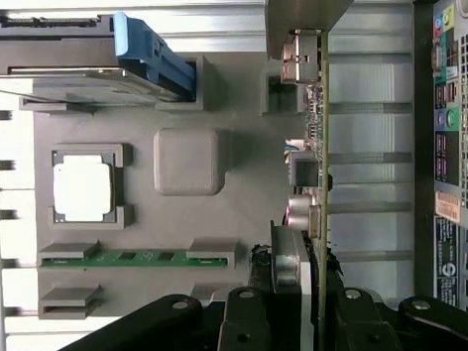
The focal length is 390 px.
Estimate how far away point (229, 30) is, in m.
0.31
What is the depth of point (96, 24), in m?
0.15
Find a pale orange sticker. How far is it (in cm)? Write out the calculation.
Pixel: (446, 202)
Endpoints: (447, 193), (447, 218)
Size in the image = 218 − 193 = 25 px
Actual size ≈ 1.8 cm
Distance from the camera = focal length × actual size / size in the image = 390 × 1.8 / 25 = 28.1 cm
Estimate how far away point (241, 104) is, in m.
0.30
